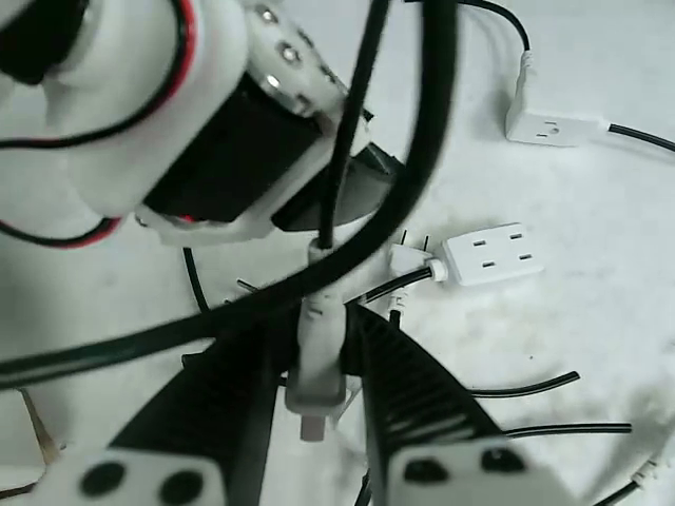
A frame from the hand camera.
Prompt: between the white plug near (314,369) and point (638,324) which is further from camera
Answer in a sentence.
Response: My answer is point (638,324).

